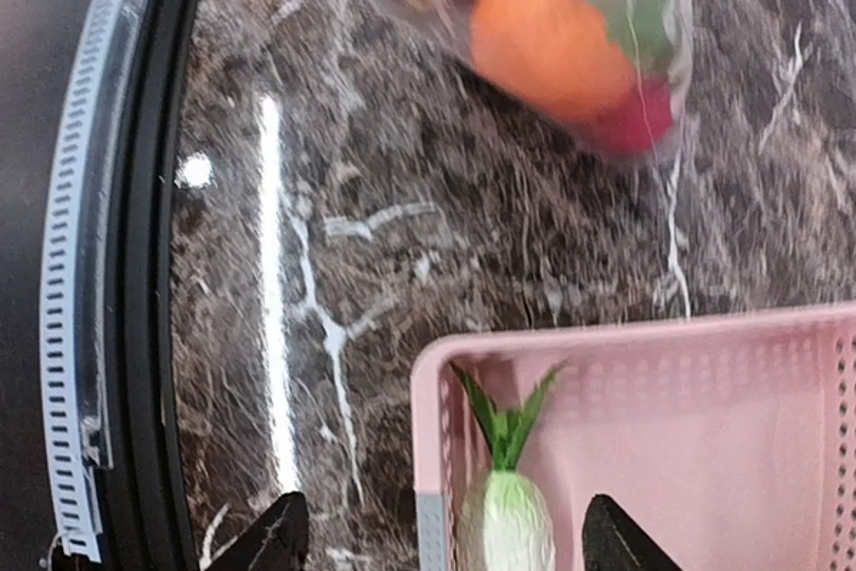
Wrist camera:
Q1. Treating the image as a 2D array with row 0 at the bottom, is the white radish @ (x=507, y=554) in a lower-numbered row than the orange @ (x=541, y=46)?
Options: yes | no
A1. yes

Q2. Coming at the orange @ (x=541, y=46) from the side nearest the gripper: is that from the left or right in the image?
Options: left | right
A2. left

